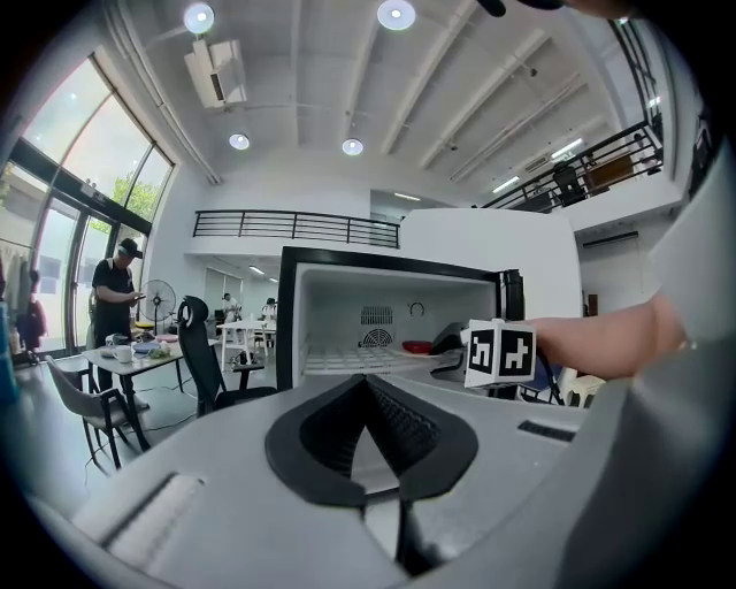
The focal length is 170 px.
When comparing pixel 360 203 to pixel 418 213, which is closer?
pixel 418 213

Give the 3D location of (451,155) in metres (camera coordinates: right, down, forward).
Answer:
(2.612, -4.237, 4.285)

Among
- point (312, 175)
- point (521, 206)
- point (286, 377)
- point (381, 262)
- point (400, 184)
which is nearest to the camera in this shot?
point (286, 377)

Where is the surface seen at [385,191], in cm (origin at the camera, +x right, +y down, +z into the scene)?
(56.3, -307.9, 489.0)

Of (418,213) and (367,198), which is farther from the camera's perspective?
(367,198)

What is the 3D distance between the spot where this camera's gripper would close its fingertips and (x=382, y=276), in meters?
0.176

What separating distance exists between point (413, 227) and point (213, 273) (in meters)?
5.804

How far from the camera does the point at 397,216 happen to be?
17.157 feet

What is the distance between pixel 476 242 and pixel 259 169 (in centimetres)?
555.5

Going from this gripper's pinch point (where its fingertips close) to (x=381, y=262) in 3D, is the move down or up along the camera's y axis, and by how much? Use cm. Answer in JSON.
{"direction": "up", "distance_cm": 9.6}

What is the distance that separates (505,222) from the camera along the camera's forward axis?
1906mm

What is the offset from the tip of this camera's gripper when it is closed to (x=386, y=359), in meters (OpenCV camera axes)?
(0.030, 0.081, 0.218)

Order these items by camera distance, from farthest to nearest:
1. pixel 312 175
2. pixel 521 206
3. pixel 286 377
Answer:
1. pixel 312 175
2. pixel 521 206
3. pixel 286 377

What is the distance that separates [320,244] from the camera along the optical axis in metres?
4.304

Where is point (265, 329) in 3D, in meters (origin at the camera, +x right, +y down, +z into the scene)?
(-2.189, 0.815, 3.359)

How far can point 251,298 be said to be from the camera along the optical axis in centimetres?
479.8

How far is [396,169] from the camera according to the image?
492.9 centimetres

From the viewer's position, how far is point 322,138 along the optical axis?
12.492 feet

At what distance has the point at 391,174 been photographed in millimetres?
4877

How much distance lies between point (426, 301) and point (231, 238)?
4950 mm

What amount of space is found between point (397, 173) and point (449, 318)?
5999 millimetres

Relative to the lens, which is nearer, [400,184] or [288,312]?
[288,312]

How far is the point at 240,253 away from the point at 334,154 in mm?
3852

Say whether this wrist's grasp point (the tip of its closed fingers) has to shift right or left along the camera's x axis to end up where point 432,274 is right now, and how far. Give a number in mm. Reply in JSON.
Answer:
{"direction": "right", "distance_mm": 102}

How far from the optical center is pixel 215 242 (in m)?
3.492

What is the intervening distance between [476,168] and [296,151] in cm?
570.3

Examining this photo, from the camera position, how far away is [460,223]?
2.701 metres
